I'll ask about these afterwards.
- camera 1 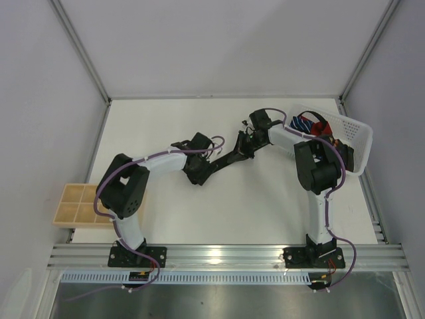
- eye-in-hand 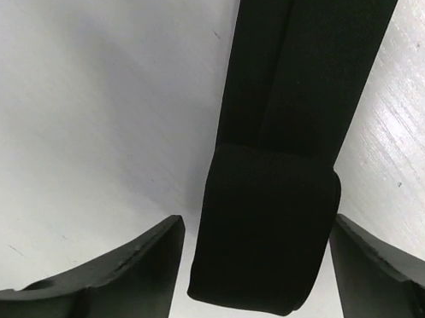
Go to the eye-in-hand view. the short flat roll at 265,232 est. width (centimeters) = 4.3
